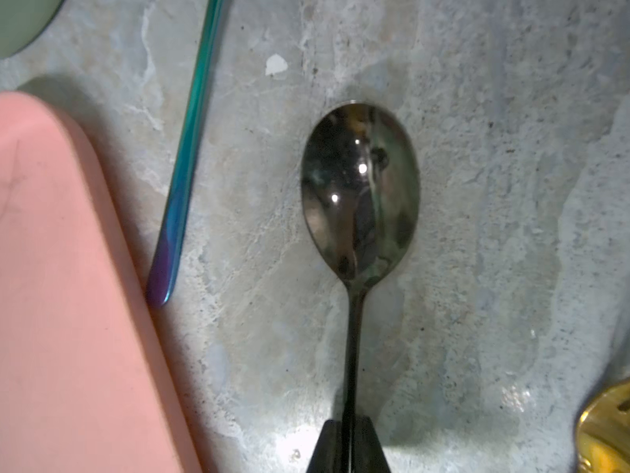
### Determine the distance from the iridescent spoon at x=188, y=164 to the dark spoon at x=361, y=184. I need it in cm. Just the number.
6.1

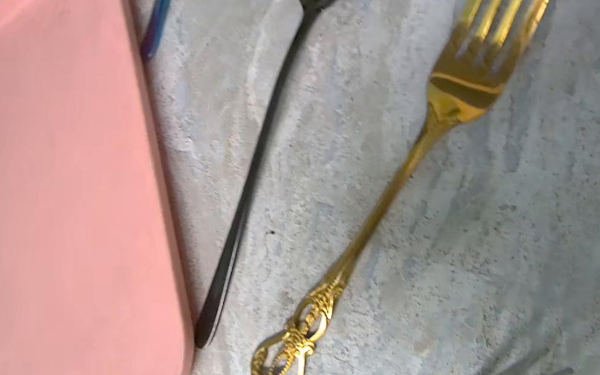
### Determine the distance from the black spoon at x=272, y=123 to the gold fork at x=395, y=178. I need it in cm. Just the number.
5.7

